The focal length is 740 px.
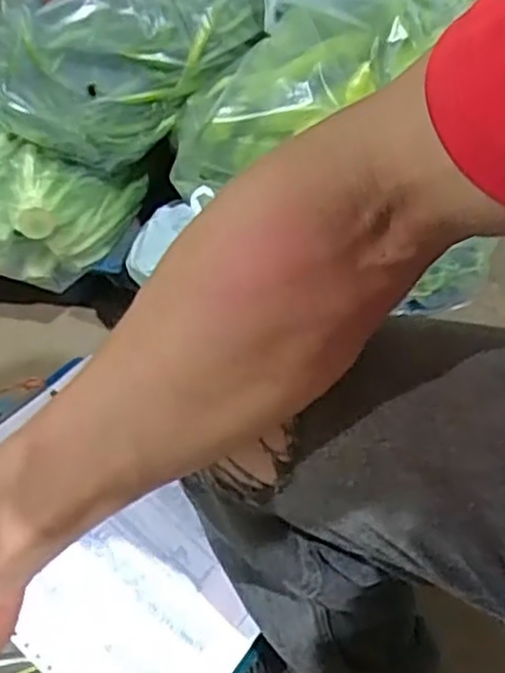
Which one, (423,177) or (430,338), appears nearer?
(423,177)

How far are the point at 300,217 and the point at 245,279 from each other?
0.036 meters

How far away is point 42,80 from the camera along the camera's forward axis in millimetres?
696

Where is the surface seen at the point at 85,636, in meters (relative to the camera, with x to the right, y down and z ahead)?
(-0.136, 0.245, 0.592)

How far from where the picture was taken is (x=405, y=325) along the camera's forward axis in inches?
15.75

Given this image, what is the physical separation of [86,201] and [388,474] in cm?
53.7

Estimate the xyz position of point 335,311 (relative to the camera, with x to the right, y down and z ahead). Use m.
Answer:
(0.035, -0.010, 0.321)

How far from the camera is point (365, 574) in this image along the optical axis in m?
0.441

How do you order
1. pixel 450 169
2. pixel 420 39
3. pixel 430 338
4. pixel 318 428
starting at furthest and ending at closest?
pixel 420 39, pixel 430 338, pixel 318 428, pixel 450 169

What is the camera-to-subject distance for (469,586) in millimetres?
403

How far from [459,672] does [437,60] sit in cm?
63.0

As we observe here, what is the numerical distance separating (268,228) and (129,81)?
452 mm

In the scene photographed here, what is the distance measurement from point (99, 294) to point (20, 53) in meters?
0.387

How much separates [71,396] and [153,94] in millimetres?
465

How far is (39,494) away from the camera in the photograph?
0.305m

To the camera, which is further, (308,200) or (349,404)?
(349,404)

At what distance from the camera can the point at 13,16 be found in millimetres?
684

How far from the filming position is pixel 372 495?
363mm

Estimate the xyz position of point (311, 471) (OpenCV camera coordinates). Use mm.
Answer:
(28, 65, 353)

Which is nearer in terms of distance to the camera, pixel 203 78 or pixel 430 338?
pixel 430 338

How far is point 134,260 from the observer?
825 mm

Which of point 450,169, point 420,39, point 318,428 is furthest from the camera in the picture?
point 420,39

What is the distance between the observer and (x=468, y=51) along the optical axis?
0.285 meters
